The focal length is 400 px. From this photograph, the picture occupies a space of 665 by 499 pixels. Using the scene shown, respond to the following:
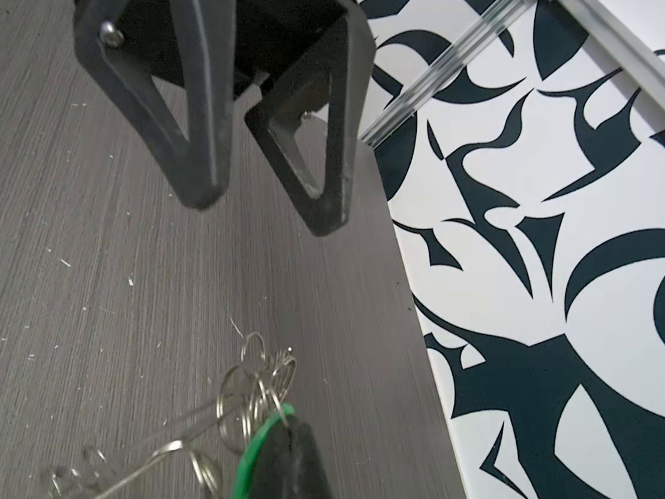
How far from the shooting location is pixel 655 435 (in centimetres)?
47.4

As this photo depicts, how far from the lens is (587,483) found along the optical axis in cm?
50.3

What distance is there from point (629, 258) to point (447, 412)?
0.306m

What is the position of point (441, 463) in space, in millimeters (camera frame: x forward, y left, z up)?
(554, -135, -252)

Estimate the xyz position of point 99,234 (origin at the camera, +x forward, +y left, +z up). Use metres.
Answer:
(0.365, 0.224, 0.014)

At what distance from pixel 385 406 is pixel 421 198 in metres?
0.374

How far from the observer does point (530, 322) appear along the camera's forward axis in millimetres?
584

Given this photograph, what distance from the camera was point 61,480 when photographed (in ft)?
0.898

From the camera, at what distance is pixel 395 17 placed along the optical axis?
695mm

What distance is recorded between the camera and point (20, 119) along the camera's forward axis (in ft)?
1.177

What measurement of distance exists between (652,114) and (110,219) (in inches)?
25.47

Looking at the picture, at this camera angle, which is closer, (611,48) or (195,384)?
(195,384)

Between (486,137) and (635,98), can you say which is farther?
(486,137)

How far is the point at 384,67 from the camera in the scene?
773mm

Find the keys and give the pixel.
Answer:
[248,467]

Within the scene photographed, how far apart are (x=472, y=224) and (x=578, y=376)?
0.243 metres

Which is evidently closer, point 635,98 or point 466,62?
point 635,98

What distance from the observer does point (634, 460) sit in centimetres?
48.1
